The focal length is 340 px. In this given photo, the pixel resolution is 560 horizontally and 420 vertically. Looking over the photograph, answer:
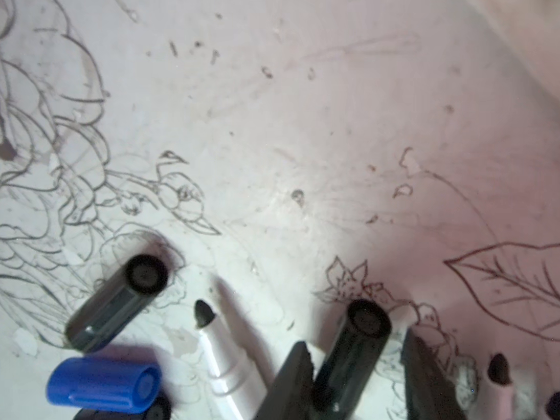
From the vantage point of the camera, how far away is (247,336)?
117 mm

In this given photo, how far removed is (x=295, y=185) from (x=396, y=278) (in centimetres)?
3.5

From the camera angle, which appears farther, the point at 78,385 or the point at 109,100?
the point at 78,385

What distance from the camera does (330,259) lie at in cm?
9.3

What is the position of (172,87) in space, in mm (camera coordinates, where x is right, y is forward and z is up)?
(-26, 92, 29)

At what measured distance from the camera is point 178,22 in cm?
8.4

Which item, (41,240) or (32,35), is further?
(41,240)

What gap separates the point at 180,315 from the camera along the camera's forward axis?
0.125m

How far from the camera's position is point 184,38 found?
0.280 ft

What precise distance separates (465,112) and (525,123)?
0.041ft

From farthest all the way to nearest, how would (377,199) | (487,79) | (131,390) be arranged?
(131,390), (377,199), (487,79)

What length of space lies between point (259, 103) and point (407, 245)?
1.92 inches

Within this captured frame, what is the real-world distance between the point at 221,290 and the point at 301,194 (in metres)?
0.042

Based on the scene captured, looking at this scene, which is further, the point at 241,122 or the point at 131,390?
the point at 131,390

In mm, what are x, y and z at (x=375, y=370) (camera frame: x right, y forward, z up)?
(28, 102, -43)

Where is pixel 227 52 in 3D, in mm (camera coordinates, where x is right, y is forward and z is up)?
(-12, 82, 35)

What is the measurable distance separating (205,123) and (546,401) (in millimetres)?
107

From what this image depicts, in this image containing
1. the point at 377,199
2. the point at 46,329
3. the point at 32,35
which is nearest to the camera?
the point at 377,199

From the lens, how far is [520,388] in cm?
8.6

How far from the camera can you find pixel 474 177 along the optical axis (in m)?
0.070

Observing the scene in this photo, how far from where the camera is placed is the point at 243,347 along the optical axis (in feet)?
0.391

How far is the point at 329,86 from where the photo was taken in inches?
2.96

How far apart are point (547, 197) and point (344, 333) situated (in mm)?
59
